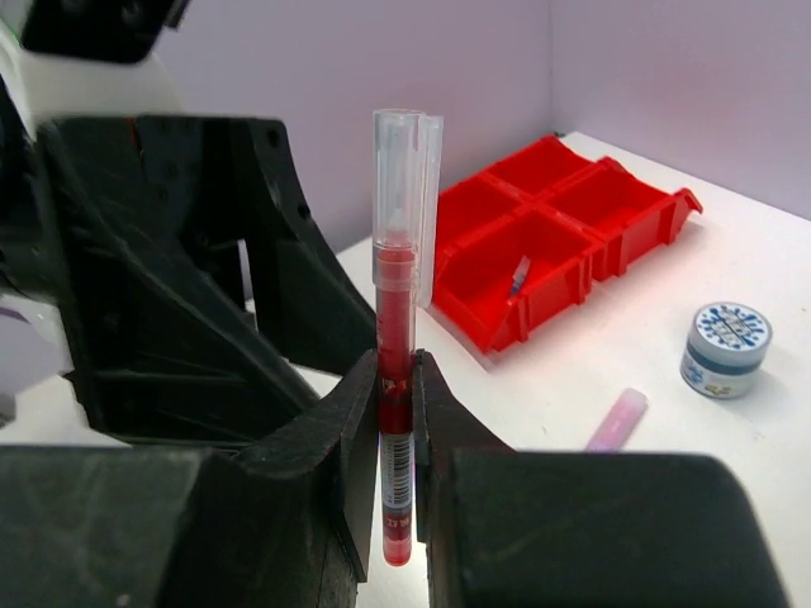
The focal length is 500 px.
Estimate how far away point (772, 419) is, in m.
0.45
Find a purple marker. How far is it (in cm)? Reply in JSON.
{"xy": [617, 424], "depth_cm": 46.6}
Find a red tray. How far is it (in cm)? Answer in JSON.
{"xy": [548, 205], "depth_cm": 62.2}
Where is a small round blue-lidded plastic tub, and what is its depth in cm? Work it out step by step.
Position in the image: (730, 335)
Endpoints: (707, 395), (741, 305)
Size in pixels = sqrt((741 - 707)**2 + (395 - 305)**2) = 96 px
Real size ~ 9.1 cm
Distance from the camera = focal length * real size / size in pixels = 500 * 9.1 / 96 = 47.4 cm
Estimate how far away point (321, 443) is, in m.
0.08
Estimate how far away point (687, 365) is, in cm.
48.3
